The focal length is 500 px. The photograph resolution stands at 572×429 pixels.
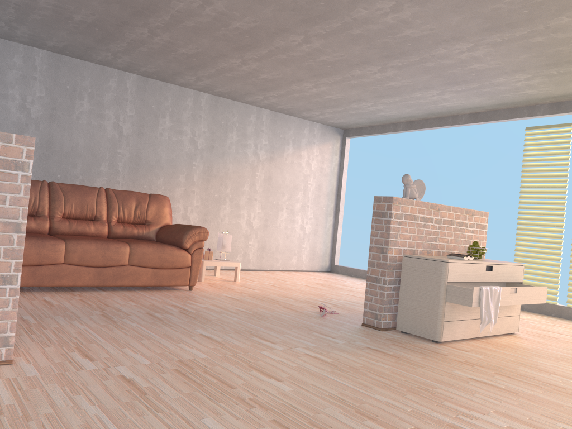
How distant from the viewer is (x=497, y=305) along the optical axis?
3.62 m

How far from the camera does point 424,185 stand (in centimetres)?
418

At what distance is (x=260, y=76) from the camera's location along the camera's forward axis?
5879 mm

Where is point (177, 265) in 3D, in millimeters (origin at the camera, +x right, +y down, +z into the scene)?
(-1062, 500, 4844)

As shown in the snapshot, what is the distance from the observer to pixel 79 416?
70.6 inches

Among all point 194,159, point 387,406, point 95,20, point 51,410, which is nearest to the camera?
point 51,410

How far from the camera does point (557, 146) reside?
577 cm

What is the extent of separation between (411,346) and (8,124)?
4.80m

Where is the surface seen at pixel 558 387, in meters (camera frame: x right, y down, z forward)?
(1.52, 0.96, 2.75)

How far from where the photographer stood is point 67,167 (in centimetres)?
584

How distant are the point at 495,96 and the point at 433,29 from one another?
2123 millimetres

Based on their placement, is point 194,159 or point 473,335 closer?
point 473,335

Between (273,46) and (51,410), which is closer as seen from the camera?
(51,410)

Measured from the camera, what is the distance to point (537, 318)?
533 centimetres

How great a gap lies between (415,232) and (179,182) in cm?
370

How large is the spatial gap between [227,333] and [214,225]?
390 cm

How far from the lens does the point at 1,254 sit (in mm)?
2248

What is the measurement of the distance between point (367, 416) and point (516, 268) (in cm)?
272

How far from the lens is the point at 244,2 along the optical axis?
12.8 ft

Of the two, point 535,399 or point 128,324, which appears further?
point 128,324

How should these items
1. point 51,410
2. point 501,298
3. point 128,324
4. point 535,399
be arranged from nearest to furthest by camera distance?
point 51,410 → point 535,399 → point 128,324 → point 501,298

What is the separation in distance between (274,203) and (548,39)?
4.52 m

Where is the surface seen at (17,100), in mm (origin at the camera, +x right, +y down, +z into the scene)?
(-2975, -1266, 5490)
